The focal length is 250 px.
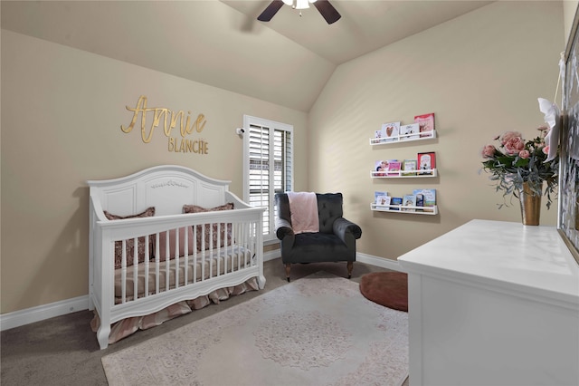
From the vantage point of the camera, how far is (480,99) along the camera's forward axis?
2.50 metres

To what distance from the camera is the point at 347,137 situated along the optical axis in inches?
141

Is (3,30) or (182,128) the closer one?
(3,30)

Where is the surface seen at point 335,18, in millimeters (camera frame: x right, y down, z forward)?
(413, -1574, 2266)

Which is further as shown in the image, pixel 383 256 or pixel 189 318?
pixel 383 256

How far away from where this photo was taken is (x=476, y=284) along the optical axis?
62 cm

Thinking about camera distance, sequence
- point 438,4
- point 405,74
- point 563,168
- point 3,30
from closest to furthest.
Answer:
point 563,168
point 3,30
point 438,4
point 405,74

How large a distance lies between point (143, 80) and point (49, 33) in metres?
0.70

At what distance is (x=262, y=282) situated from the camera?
102 inches

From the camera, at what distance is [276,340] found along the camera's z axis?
1.74 meters

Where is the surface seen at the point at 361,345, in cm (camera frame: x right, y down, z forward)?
(48, 102, 168)

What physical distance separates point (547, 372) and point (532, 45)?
289 centimetres

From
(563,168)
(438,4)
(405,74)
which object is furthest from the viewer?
(405,74)

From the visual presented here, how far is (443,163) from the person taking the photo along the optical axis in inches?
108

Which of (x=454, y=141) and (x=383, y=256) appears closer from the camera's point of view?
(x=454, y=141)

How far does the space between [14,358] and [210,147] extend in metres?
2.29

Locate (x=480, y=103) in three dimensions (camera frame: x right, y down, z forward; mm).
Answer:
(1907, -888, 2498)

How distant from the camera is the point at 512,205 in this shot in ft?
7.69

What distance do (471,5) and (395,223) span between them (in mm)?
2364

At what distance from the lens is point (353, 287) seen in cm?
259

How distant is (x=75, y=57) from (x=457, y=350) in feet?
10.3

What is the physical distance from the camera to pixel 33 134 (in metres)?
2.00

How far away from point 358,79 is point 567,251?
315 centimetres
